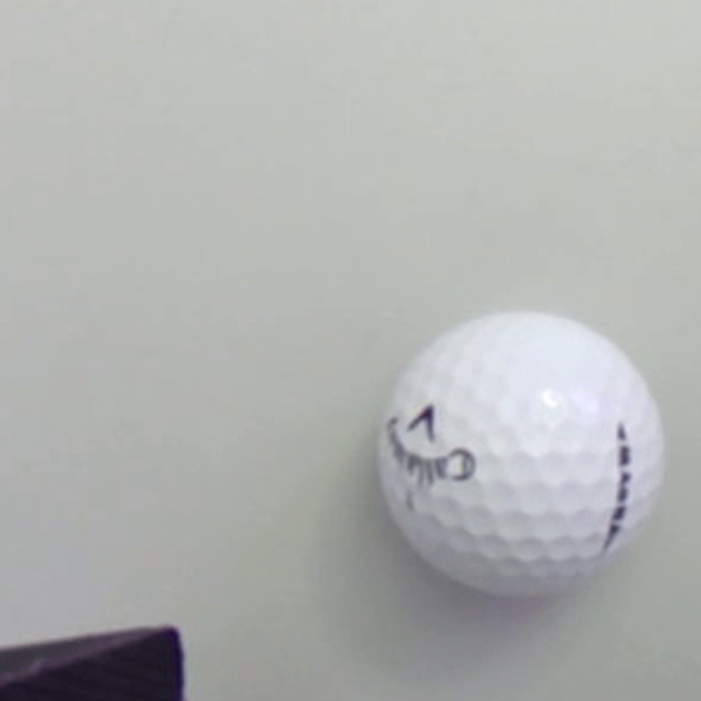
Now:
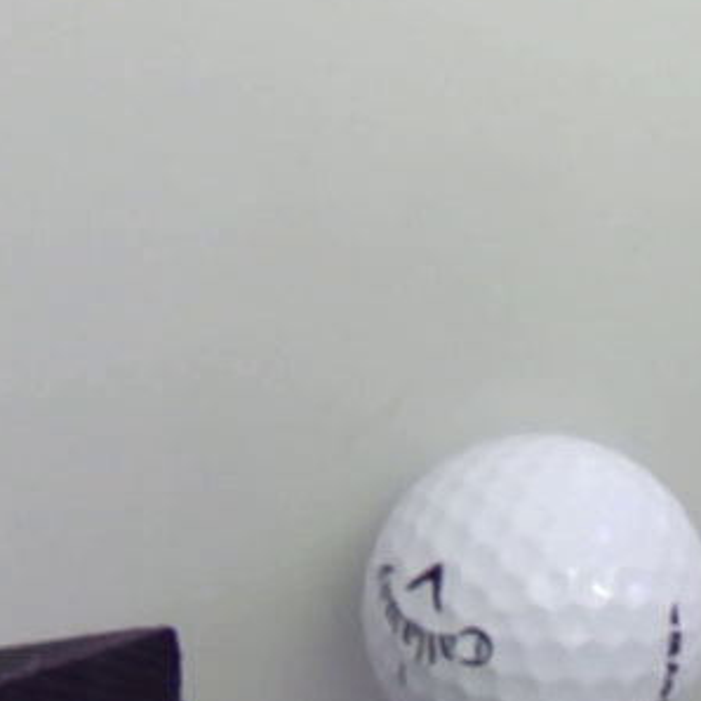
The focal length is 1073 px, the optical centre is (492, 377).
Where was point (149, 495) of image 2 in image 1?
[203, 406]
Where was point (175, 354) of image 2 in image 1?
[218, 287]
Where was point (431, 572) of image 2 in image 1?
[425, 412]
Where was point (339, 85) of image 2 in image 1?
[334, 61]
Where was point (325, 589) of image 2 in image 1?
[354, 472]
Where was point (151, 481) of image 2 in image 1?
[205, 394]
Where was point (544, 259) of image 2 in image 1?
[509, 183]
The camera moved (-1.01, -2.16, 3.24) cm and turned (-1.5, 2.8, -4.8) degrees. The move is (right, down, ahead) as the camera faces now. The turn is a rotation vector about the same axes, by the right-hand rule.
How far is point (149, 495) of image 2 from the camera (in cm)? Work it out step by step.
Match in image 1: (203, 406)
Lens distortion: too large to triangulate
Estimated depth ≈ 15.1 cm
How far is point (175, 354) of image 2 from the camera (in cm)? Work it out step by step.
Match in image 1: (218, 287)
Lens distortion: too large to triangulate
Estimated depth ≈ 14.8 cm
